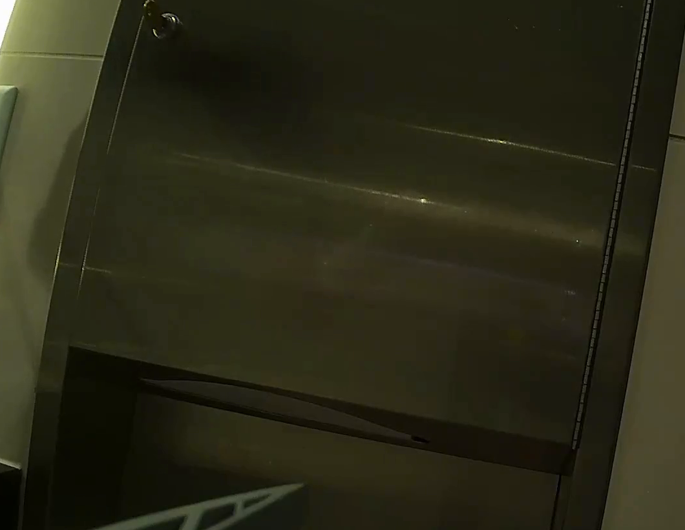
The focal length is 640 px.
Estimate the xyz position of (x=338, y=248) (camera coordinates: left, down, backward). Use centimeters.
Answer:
(0.6, -1.2, -46.0)

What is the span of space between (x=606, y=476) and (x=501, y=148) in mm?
238

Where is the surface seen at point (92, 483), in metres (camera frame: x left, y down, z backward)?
(0.198, 0.167, -0.509)

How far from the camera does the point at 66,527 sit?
1.657 feet

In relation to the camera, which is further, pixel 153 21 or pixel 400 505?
pixel 153 21

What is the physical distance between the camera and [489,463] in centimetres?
41.6

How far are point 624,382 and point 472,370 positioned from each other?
0.345 feet

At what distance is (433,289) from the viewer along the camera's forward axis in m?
0.44

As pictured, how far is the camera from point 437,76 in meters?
0.45

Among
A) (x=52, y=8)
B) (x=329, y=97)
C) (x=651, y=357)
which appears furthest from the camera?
(x=52, y=8)

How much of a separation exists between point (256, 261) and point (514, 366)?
0.654 feet

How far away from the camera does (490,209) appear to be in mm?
430

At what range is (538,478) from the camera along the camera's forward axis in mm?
404

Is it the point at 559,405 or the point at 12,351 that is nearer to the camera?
the point at 559,405

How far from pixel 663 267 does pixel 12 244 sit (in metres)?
0.51

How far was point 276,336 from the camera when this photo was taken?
0.47 meters

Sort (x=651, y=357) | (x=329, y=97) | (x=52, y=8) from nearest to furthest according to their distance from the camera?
(x=651, y=357) < (x=329, y=97) < (x=52, y=8)

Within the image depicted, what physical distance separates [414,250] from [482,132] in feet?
0.31

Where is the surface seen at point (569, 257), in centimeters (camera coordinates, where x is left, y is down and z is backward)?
(-14.9, -0.8, -40.9)

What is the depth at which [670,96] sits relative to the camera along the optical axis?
0.40m

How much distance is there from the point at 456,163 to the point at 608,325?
0.15m

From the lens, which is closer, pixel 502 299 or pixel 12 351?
pixel 502 299

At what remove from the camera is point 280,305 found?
1.540 ft
